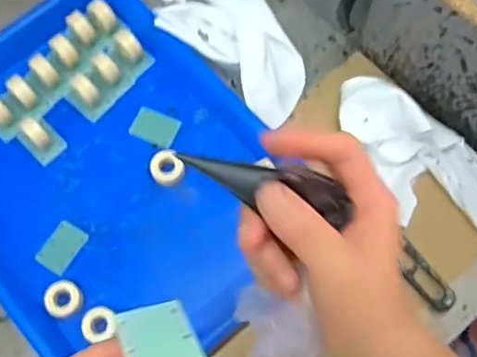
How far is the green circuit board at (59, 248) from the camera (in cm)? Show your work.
Opposite edges: (78, 227), (46, 269)
Physical span ≈ 4.4 cm
Span in the image = √((78 − 46)² + (269 − 227)²) = 53 px
Focal length ≈ 550 px
Distance from the camera = focal length × physical span / span in the image = 550 × 4.4 / 53 = 45.7 cm
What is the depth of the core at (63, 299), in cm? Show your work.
Opposite edges: (43, 299), (83, 299)
Physical span ≈ 3.2 cm
Span in the image = 83 − 43 = 40 px
Distance from the camera = focal length × physical span / span in the image = 550 × 3.2 / 40 = 44.0 cm
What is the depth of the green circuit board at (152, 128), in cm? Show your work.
Opposite edges: (134, 117), (175, 137)
Physical span ≈ 4.0 cm
Span in the image = √((175 − 134)² + (137 − 117)²) = 46 px
Distance from the camera = focal length × physical span / span in the image = 550 × 4.0 / 46 = 47.8 cm
